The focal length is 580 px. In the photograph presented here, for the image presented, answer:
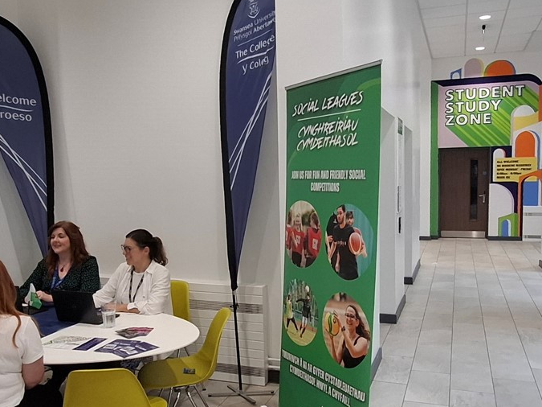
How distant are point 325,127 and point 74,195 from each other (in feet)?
9.44

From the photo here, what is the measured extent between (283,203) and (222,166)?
995mm

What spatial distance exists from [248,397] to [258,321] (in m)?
0.57

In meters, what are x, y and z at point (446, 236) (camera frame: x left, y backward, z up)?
(-4.20, -13.91, -0.80)

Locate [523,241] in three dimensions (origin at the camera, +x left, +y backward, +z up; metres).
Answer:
(-5.64, -13.04, -0.87)

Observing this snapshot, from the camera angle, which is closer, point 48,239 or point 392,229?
point 48,239

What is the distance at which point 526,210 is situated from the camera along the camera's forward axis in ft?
42.8

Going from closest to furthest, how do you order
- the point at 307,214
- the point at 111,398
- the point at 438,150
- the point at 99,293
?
the point at 111,398 → the point at 307,214 → the point at 99,293 → the point at 438,150

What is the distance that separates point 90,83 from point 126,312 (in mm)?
2170

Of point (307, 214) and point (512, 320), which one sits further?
point (512, 320)

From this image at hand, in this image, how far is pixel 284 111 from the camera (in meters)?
3.78

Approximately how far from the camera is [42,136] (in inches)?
196

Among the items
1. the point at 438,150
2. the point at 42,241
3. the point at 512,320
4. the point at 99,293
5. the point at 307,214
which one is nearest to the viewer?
the point at 307,214

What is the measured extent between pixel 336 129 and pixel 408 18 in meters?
5.01

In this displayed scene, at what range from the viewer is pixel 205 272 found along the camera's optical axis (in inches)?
184

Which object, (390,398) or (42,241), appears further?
(42,241)

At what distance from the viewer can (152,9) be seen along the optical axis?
15.3 ft

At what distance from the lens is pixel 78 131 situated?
4.96 m

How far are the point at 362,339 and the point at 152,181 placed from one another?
2644 millimetres

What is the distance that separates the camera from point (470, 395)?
4.20 metres

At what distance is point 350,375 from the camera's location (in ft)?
9.00

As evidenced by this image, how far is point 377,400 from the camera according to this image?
415cm

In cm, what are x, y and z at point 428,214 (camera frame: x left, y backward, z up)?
(-366, -1356, -27)
